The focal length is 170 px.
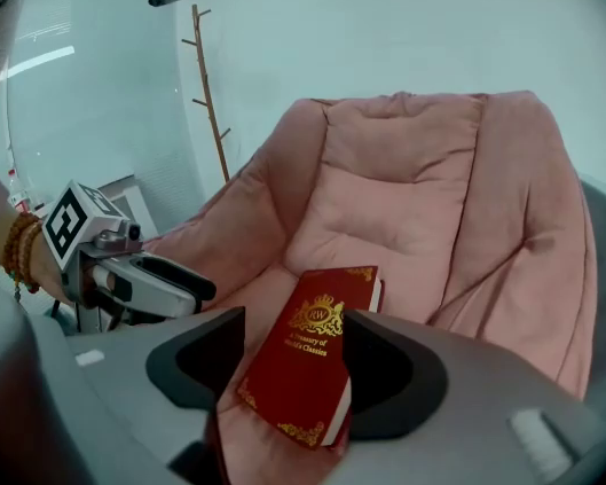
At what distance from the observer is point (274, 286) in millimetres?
388

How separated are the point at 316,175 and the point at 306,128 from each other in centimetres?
13.1

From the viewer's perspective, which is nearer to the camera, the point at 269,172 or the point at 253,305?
the point at 253,305

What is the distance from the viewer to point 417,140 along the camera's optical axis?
26.9 centimetres

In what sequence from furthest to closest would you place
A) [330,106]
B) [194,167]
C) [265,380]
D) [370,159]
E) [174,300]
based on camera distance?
[194,167] > [330,106] > [370,159] > [265,380] > [174,300]

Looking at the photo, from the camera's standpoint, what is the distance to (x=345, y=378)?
0.576ft

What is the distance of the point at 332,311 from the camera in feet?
0.868

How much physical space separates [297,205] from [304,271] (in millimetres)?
163

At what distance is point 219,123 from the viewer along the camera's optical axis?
39.24 inches

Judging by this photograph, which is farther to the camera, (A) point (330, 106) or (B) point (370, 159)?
(A) point (330, 106)

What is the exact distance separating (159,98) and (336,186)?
48.02 inches

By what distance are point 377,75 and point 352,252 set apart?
59.5cm

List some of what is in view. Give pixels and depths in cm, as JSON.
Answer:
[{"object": "book", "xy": [305, 365], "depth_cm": 21.6}, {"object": "seat", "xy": [415, 190], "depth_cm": 30.5}]

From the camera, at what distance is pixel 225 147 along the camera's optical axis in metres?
1.069

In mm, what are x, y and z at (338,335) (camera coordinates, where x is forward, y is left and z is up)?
(226, -49, -129)

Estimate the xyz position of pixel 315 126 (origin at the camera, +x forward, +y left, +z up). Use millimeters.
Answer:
(402, -36, 305)

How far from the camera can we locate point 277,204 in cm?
41.8

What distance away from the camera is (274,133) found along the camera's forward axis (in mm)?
411
